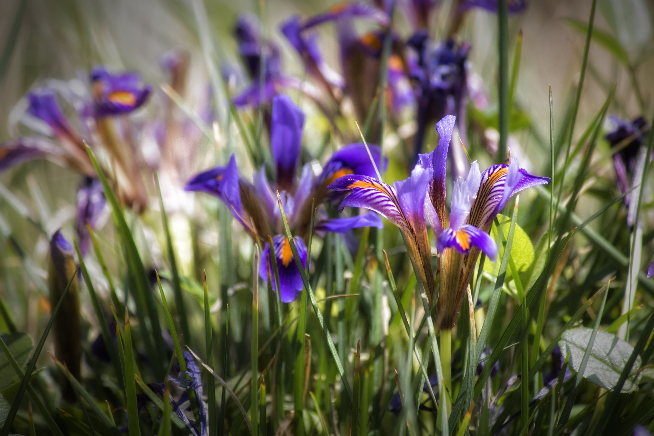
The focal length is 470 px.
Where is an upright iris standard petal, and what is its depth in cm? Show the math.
Position in the image: (439, 165)
Opposite edges: (441, 222), (443, 117)
Size in pixels = sqrt((443 - 441)**2 + (222 - 117)**2) = 105 px
Actual size ~ 3.0 cm
Depth = focal length * actual size / size in pixels = 470 * 3.0 / 105 = 13.4 cm
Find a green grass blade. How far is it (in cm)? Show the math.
Position in the image: (137, 278)
Opposite edges: (88, 148), (163, 376)
Size in pixels = sqrt((163 - 88)**2 + (376 - 148)**2) = 240 px
Actual size ~ 8.6 cm
Depth = focal length * actual size / size in pixels = 470 * 8.6 / 240 = 16.8 cm
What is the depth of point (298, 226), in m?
0.169
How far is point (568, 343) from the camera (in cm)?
14.0
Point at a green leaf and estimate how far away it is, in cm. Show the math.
Position in the image: (600, 357)
Opposite edges: (563, 333), (637, 380)
Size in pixels = sqrt((637 - 563)**2 + (380 - 333)**2) = 88 px
Actual size ~ 2.6 cm
Depth = focal length * actual size / size in pixels = 470 * 2.6 / 88 = 13.9 cm
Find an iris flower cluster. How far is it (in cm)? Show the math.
Position in the image: (433, 211)
Opposite edges: (354, 174), (492, 258)
Size in pixels = sqrt((492 - 354)**2 + (258 - 174)**2) = 162 px
Actual size ~ 4.5 cm
Depth = focal length * actual size / size in pixels = 470 * 4.5 / 162 = 13.1 cm
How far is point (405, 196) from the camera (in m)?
0.128
